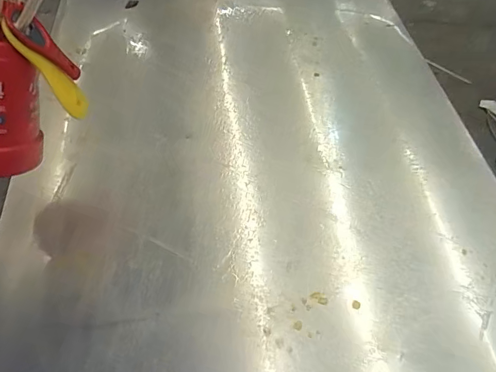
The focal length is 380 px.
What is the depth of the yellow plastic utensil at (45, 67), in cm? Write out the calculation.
Edges: (3, 18), (84, 117)
Real size ≈ 13.6 cm
Size in the image = √((84 − 3)² + (117 − 18)²) = 128 px
Distance from the camera = focal length × real size / size in the image = 380 × 13.6 / 128 = 40.4 cm
